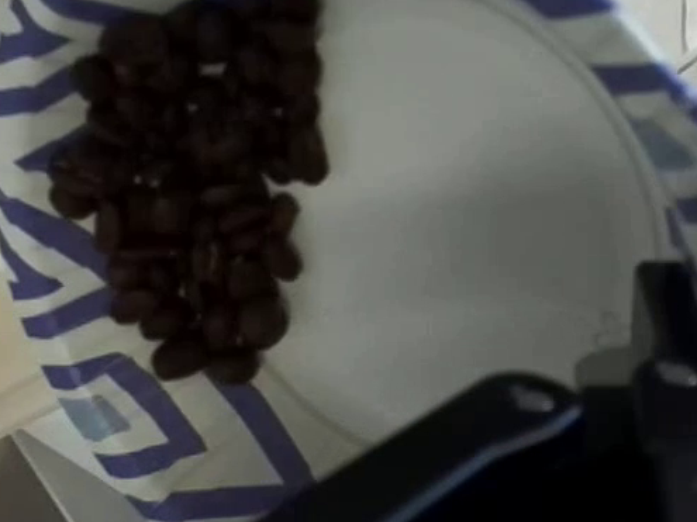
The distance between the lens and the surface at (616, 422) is 12 centimetres.
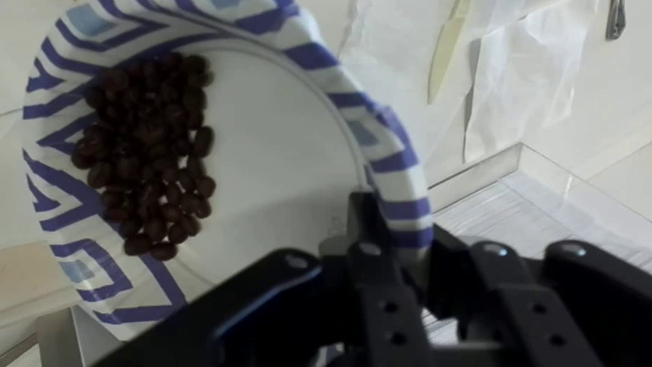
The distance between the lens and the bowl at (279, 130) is 18 centimetres.
